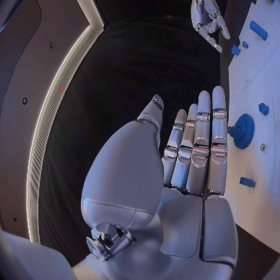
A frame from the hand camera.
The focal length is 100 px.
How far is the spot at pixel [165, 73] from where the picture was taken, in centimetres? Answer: 59 cm.
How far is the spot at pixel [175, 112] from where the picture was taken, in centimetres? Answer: 54 cm.
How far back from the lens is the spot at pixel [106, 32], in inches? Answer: 37 in.
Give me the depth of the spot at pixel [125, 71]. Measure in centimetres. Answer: 68 cm.
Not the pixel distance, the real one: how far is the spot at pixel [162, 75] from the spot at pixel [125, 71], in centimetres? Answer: 28 cm.
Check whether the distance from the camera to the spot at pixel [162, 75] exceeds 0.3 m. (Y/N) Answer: Y.
